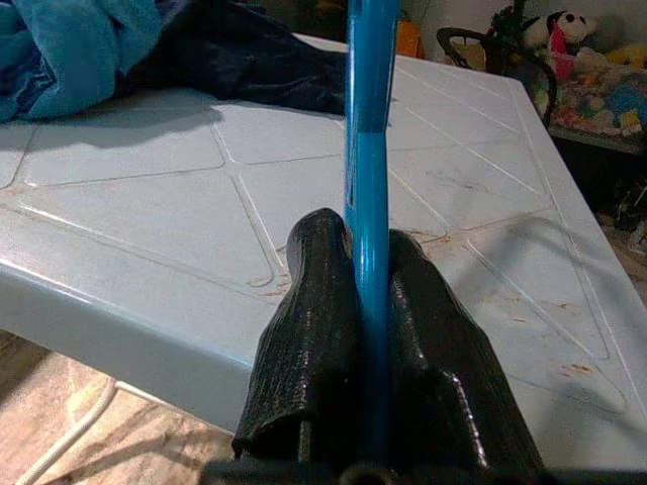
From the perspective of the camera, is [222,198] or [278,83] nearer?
[222,198]

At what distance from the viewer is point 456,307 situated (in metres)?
0.068

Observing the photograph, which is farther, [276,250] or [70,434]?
[70,434]

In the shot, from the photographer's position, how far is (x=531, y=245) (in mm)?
233

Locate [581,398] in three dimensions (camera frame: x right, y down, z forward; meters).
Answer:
(0.093, 0.057, 0.146)

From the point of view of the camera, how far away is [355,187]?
8.6 cm

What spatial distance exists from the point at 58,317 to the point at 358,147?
0.421 feet

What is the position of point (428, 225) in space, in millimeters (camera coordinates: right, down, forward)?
(59, -7, 231)

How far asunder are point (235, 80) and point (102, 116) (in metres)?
0.123

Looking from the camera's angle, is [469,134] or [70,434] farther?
[70,434]

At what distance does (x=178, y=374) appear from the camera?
140 mm

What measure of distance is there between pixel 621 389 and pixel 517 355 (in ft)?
0.123

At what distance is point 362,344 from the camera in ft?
0.219

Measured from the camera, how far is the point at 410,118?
395 mm

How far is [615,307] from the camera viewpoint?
7.76 inches

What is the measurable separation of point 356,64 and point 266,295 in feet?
0.319

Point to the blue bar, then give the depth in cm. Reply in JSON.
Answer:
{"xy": [366, 121], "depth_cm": 8.9}

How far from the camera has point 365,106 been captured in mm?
87
